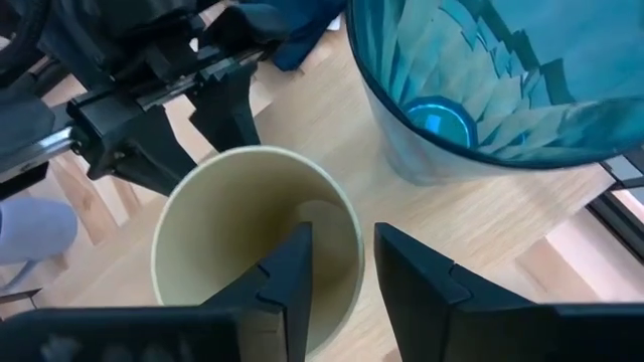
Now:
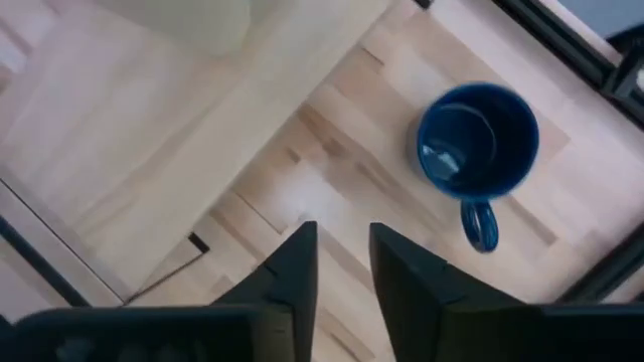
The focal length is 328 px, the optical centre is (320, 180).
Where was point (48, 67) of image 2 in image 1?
[137, 242]
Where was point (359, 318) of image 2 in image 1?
out of view
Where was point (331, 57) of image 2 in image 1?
hidden
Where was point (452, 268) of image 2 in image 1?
on the gripper
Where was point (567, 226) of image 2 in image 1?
out of view
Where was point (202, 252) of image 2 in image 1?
out of view
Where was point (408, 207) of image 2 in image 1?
out of view
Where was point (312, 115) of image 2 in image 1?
hidden
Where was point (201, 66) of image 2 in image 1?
hidden
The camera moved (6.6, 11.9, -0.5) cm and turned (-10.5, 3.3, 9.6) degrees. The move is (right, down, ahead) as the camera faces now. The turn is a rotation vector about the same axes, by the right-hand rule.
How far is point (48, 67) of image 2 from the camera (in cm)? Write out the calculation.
Match in image 1: (137, 242)
Lens distortion: small
With the camera's turn undone = (137, 242) rotated by (10.5, -3.3, -9.6) degrees = (125, 214)
Shift in y = 214 - 67 = 147 px
Pixels from centre = 214 - 180 = 34 px
Depth = (focal length × move down - pixels from centre × move ahead) / shift = (328 × 11.9 - 34 × (-0.5)) / 147 = (3903.2 - (-17)) / 147 = 3920.2 / 147 = 26.7 cm
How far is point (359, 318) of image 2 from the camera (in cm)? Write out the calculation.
Match in image 1: out of view, so can't triangulate
Depth by eye ≈ 40.0 cm
